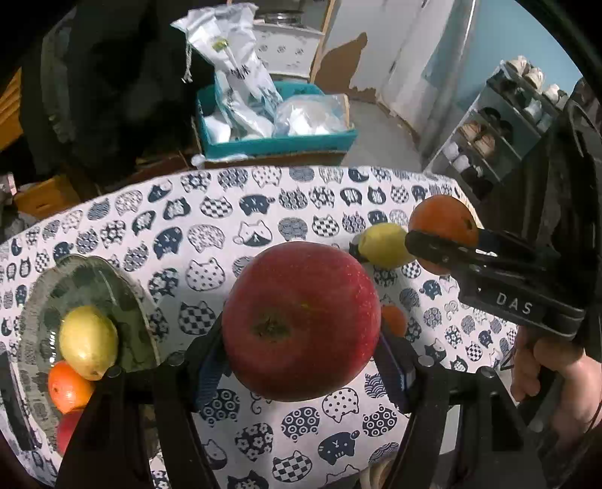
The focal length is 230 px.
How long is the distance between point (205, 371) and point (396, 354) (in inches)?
2.84

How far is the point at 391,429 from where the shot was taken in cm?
18.6

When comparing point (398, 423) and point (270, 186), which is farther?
point (270, 186)

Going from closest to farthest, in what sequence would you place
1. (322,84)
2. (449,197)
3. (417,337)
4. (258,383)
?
(258,383)
(449,197)
(417,337)
(322,84)

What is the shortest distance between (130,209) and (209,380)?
27.8cm

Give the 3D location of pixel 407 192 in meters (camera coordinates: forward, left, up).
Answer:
(0.384, -0.200, 0.114)

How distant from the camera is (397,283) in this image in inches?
12.29

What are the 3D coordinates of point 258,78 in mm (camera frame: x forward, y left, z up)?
(441, 100, 433)

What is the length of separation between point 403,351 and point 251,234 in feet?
0.754

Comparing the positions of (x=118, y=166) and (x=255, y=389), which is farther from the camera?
(x=118, y=166)

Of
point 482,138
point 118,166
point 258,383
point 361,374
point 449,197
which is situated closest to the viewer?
point 258,383

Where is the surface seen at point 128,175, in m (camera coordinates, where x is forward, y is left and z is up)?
(0.567, 0.555, 0.255)

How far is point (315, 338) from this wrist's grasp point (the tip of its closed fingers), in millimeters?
64

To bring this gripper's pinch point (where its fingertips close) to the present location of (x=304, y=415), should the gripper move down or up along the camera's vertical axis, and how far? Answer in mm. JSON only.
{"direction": "down", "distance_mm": 128}

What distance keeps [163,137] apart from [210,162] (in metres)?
0.329

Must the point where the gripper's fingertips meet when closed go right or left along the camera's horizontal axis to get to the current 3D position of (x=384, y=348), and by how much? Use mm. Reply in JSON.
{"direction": "right", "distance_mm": 35}

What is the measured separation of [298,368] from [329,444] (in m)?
0.191

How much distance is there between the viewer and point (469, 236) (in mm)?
137

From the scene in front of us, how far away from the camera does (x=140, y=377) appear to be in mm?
62

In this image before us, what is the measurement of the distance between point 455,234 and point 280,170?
24.9 cm

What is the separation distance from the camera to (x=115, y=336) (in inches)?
6.49

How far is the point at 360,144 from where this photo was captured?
44.82 inches

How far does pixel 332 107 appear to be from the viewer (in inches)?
17.31

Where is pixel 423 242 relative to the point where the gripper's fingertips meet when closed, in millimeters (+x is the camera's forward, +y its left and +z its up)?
(8, -83, 42)

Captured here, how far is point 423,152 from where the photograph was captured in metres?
1.281

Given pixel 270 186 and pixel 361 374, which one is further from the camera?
pixel 270 186

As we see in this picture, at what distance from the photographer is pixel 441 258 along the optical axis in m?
0.125
